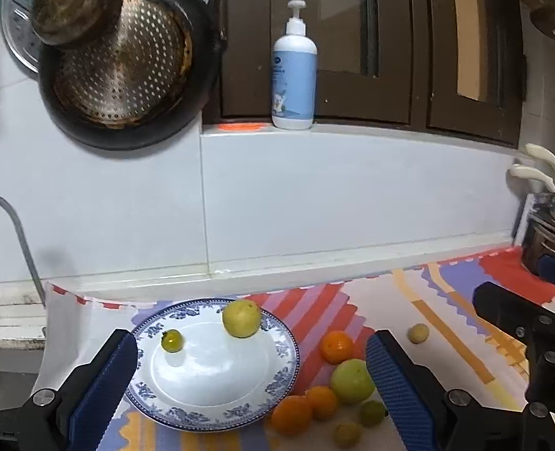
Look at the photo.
camera range to the spot at pixel (425, 75) = 49.2 centimetres
proximity winner the spot at pixel (451, 13) vs the spot at pixel (139, 393) = The spot at pixel (139, 393)
direct distance the spot at pixel (149, 372)–the spot at pixel (425, 75) = 64.5 centimetres
deeper of the spot at pixel (149, 372) and the spot at pixel (161, 186) = The spot at pixel (161, 186)
